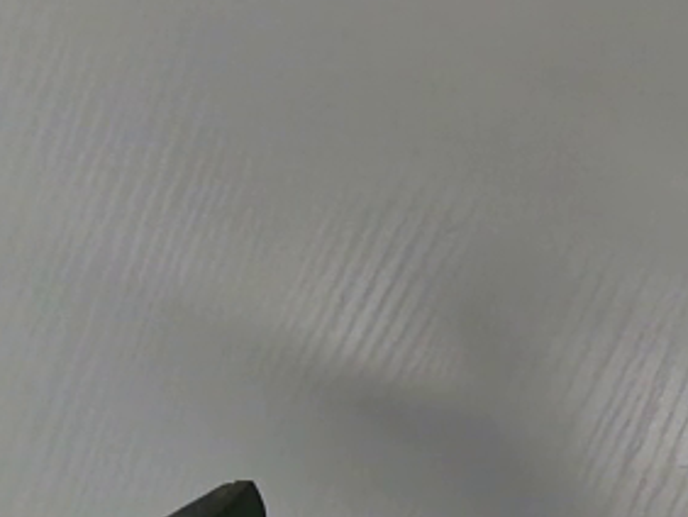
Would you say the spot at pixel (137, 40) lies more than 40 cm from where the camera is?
No.
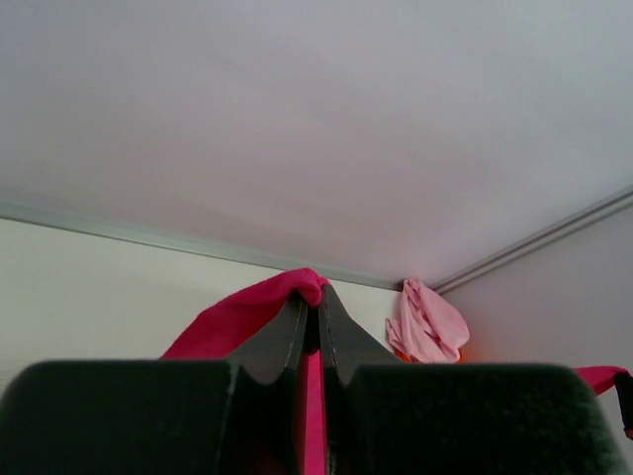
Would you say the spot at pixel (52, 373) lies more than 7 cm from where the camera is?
No.
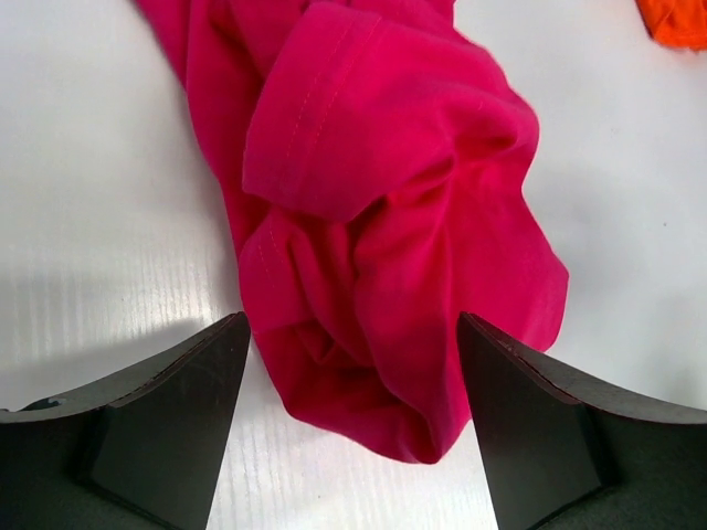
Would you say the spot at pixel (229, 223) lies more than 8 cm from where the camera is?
Yes.
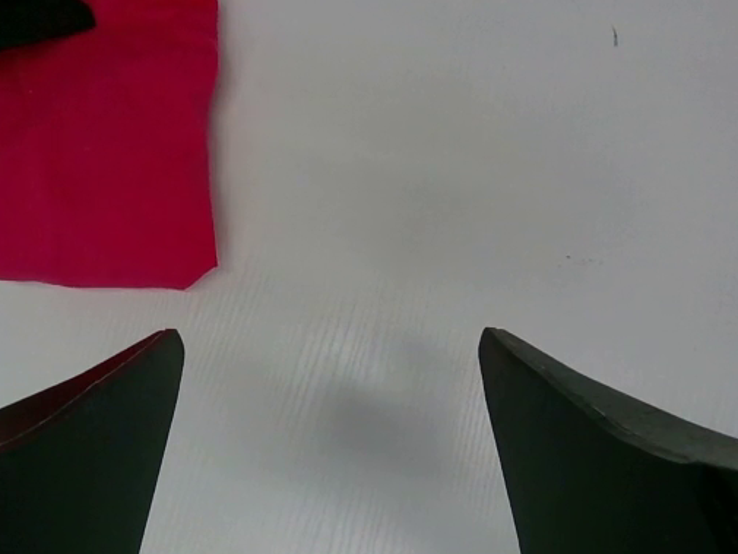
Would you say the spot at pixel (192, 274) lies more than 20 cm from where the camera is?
Yes.
